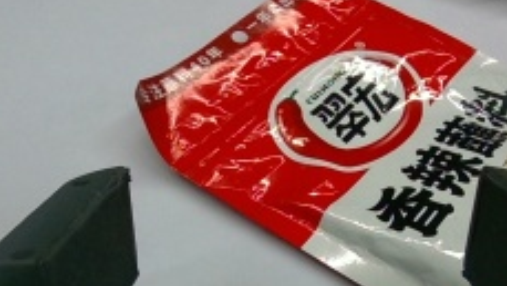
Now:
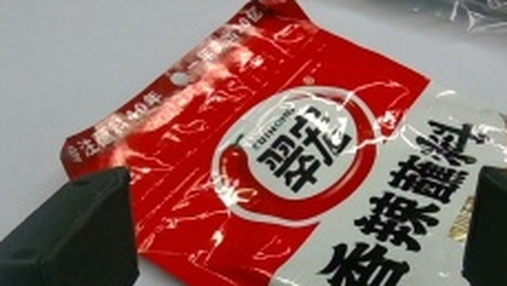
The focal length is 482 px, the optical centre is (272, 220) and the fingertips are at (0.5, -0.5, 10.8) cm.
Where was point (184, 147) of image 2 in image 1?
[242, 98]
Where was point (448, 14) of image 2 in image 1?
out of view
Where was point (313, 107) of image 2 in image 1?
[363, 70]
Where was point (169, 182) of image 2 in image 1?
[229, 128]
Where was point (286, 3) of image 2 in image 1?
out of view
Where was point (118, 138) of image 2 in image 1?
[183, 86]
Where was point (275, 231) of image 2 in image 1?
[328, 174]
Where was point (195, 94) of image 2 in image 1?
[253, 52]
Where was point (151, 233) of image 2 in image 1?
[214, 170]
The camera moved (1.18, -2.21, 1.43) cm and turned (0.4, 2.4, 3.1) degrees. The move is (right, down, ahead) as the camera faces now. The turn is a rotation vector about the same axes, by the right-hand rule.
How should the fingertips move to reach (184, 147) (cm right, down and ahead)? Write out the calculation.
Match in image 1: (242, 98)
Lens distortion: small
Corrected for the turn = (242, 98) rotated by (-0.4, -2.4, -3.1) degrees = (215, 103)
Disparity in y = 103 - 147 = -44 px
Pixels from centre = 103 - 220 = -117 px
Depth = (focal length × move down - pixels from centre × move ahead) / disparity = (482 × (-2.21) - (-117) × 1.43) / (-44) = (-1065.22 - (-167.31)) / (-44) = -897.91 / (-44) = 20.4 cm
Right of the camera = (x - centre x) × depth / focal length = (184 - 272) × 20.4 / 482 = -3.7 cm
Down from the camera = (y - centre y) × depth / focal length = (147 - 220) × 20.4 / 482 = -3.1 cm
From the fingertips = (right, down, depth) - fingertips = (-3.7, -3.1, 20.4) - (0.5, -0.5, 10.8) = (-4.2, -2.6, 9.6) cm
Between the fingers? no
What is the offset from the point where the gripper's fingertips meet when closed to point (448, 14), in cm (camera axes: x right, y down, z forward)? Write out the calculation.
Match in image 1: out of view, so can't triangulate
Estimated depth ≈ 27.3 cm
Right of the camera = (x - centre x) × depth / focal length = (448 - 272) × 27.3 / 482 = 10.0 cm
Down from the camera = (y - centre y) × depth / focal length = (14 - 220) × 27.3 / 482 = -11.7 cm
From the fingertips = (right, down, depth) - fingertips = (10.0, -11.7, 27.3) - (0.5, -0.5, 10.8) = (9.5, -11.2, 16.5) cm
Between the fingers? no
